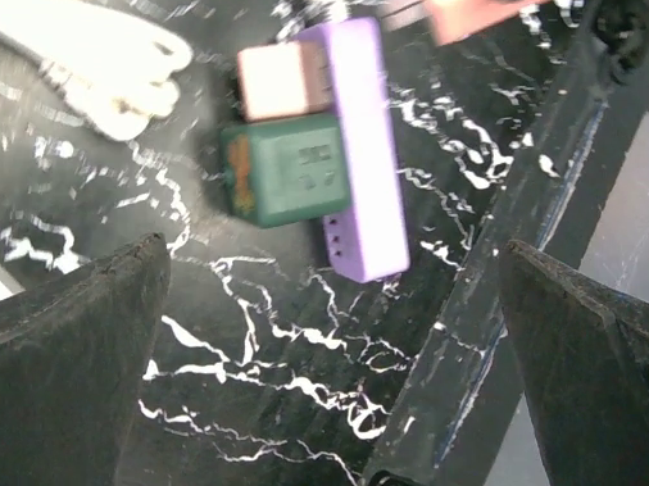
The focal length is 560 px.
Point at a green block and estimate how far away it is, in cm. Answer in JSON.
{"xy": [284, 159], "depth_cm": 29.7}
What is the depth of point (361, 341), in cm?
39.4
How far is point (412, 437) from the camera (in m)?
0.423
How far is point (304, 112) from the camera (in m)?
0.316
